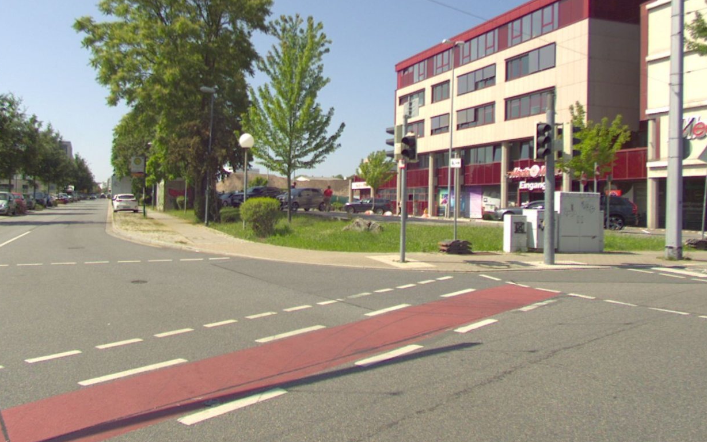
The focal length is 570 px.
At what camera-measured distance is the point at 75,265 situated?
12066mm

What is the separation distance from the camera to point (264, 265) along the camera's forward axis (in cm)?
1293

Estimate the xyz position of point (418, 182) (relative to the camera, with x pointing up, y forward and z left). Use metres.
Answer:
(4.49, 70.45, -7.60)

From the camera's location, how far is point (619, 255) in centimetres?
1686

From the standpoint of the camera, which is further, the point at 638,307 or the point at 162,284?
the point at 162,284

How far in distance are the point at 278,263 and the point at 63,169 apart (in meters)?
64.2

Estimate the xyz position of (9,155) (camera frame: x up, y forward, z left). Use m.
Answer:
(4.70, 39.37, 25.50)

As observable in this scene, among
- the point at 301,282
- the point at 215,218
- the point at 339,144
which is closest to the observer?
the point at 301,282

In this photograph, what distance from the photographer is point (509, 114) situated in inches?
2117

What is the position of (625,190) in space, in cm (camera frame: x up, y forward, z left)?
(244, 4843, -2092)

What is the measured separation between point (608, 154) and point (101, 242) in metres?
22.7

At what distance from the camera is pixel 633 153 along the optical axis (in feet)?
144

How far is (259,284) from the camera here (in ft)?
33.4

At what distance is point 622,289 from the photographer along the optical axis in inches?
423

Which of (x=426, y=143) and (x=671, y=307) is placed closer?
(x=671, y=307)

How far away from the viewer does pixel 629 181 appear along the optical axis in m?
46.5

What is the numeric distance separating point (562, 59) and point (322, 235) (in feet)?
121

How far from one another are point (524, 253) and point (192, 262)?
8.74 metres

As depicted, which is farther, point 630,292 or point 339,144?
point 339,144

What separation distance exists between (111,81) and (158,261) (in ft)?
64.0

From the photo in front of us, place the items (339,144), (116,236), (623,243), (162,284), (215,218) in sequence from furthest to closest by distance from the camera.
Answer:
(215,218), (339,144), (116,236), (623,243), (162,284)

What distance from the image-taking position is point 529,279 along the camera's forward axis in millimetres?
11941

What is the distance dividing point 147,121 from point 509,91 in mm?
36174
